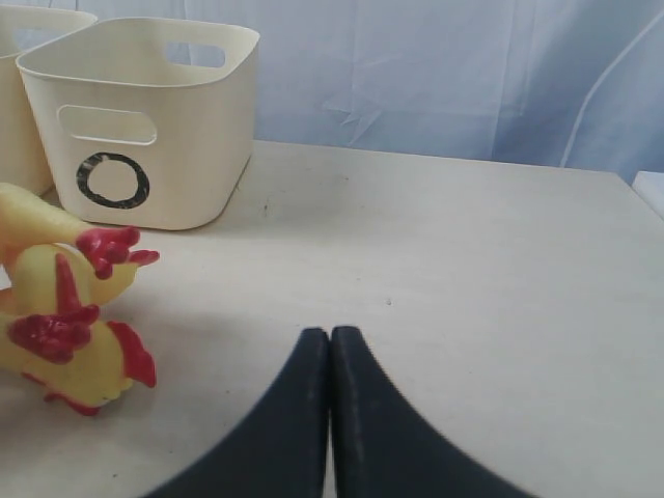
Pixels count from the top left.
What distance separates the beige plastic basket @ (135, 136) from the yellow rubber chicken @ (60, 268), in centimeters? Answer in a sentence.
The Euclidean distance from the beige plastic basket @ (135, 136) to the yellow rubber chicken @ (60, 268) measures 19.0 cm.
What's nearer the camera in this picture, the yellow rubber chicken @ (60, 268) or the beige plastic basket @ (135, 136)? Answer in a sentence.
The yellow rubber chicken @ (60, 268) and the beige plastic basket @ (135, 136) differ in depth, and the closer of them is the yellow rubber chicken.
